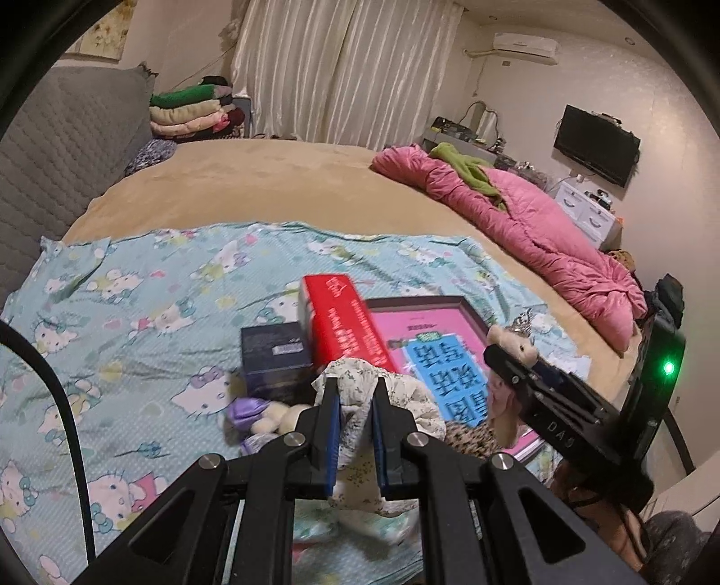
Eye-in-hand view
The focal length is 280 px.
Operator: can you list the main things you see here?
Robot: there's a bed with a cartoon cat sheet, a red box, a dark box, a pink board, a bunched floral cloth, some small plush toys, a pink quilt, folded blankets, curtains, a tv and an air conditioner.
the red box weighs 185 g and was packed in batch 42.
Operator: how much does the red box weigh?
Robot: the red box weighs 185 g.
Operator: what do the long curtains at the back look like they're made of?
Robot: shiny, light-coloured fabric
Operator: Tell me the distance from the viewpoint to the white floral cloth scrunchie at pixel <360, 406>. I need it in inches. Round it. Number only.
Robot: 4
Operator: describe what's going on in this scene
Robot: a black gripper is reaching over a bed covered with a light blue cartoon cat sheet, with a floral cloth right at its jaws. a few boxes, small plush toys and a pink board are gathered in front of it. behind them are a pink quilt, a stack of folded blankets, pale curtains and a wall-mounted tv.
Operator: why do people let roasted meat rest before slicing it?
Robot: resting helps the meat hold on to its juices so it stays moist when you cut it.
